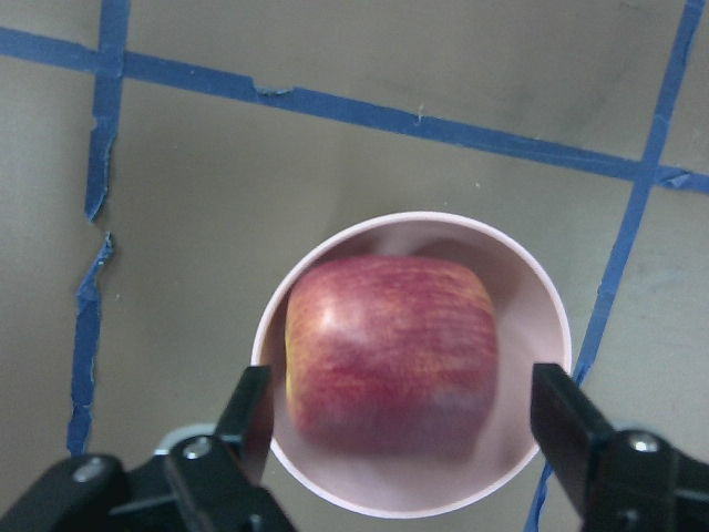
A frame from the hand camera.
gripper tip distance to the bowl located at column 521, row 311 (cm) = 7.9
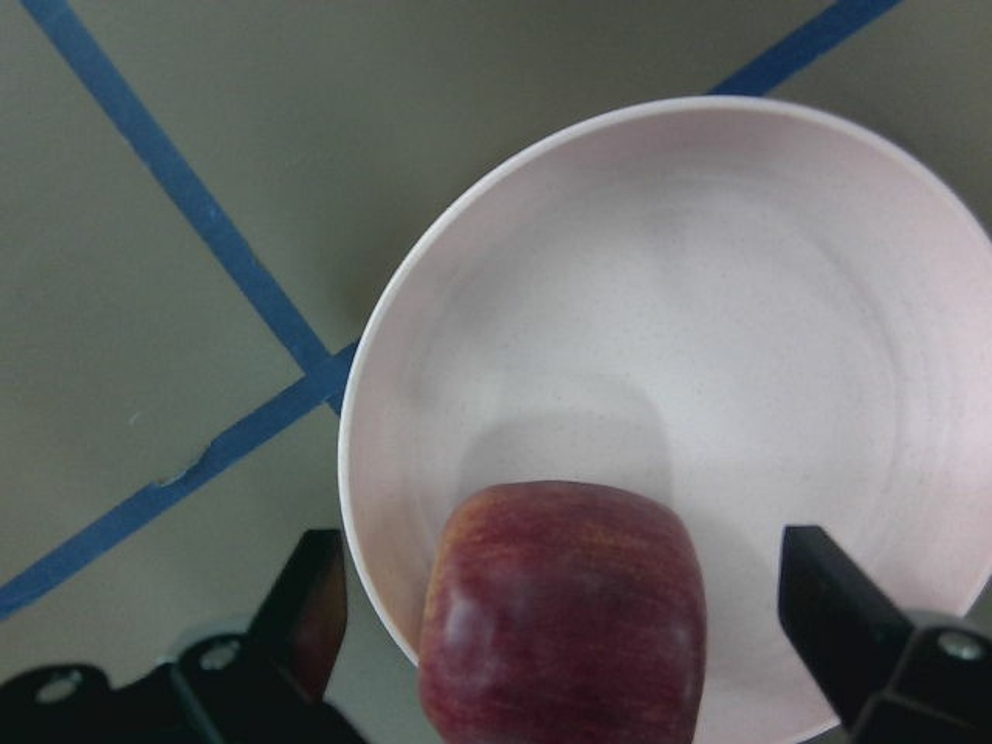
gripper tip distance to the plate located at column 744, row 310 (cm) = 9.8
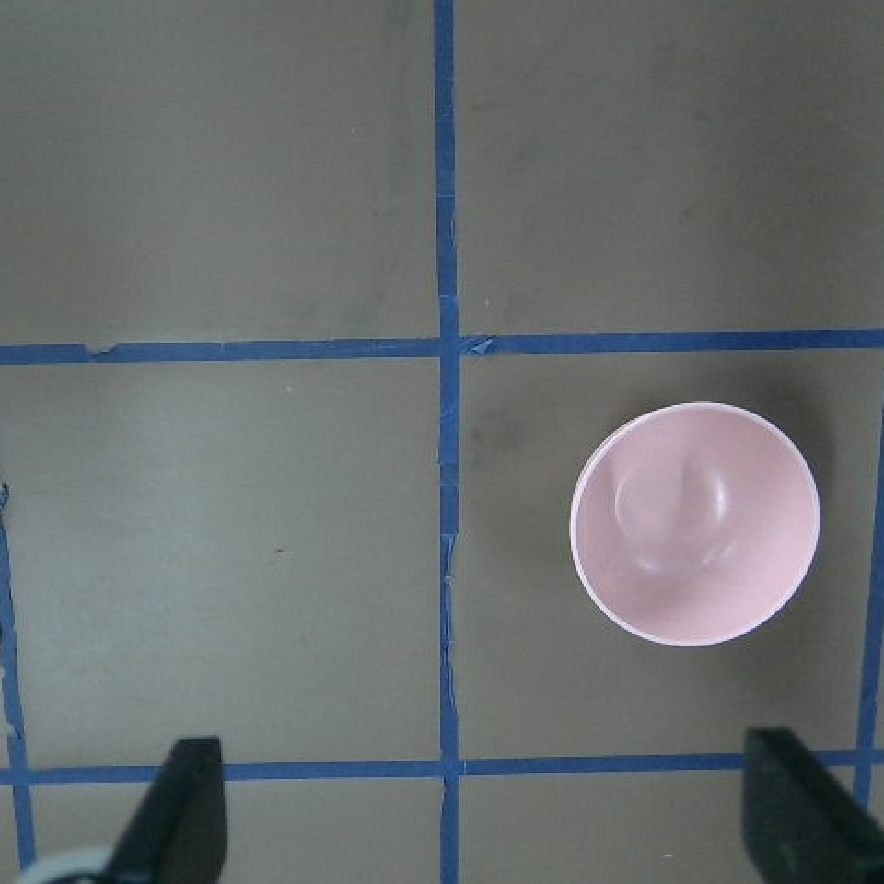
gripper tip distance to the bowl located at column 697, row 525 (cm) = 32.9
